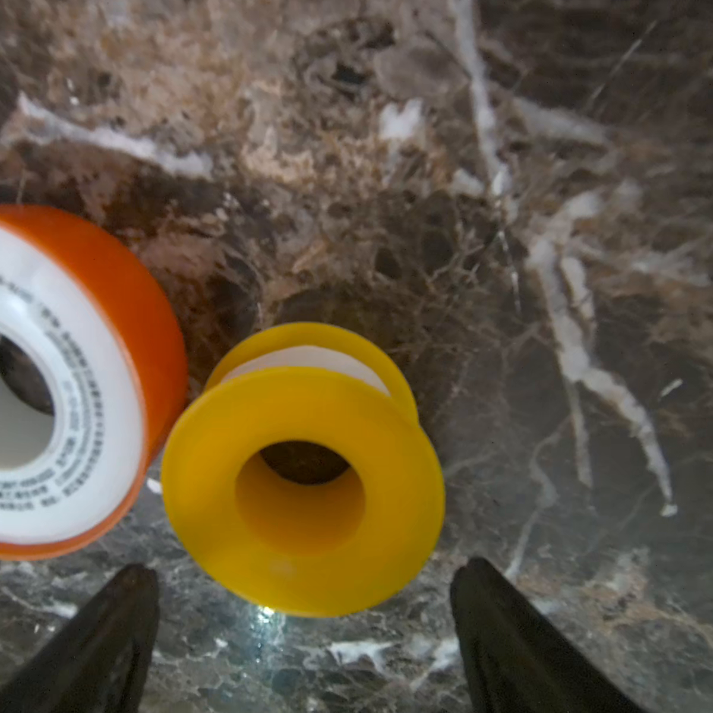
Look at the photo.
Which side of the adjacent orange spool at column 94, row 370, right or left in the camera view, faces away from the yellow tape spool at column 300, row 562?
left
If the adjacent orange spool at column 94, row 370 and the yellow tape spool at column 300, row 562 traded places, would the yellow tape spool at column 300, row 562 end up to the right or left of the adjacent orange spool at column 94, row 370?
left
